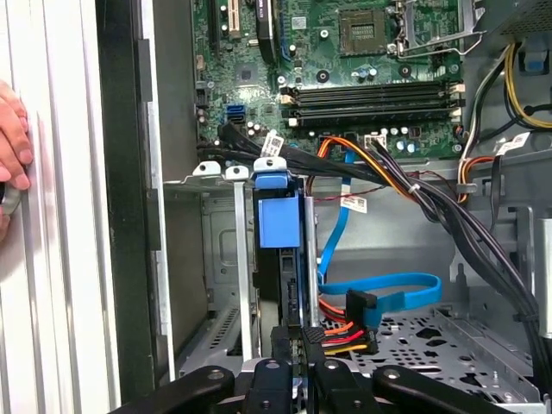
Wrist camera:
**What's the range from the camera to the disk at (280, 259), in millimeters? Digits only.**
188

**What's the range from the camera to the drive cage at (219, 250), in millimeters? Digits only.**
342

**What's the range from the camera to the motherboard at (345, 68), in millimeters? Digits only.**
317

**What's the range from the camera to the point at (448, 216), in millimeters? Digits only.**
246

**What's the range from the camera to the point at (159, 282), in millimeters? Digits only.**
177

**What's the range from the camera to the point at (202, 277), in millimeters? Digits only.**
323

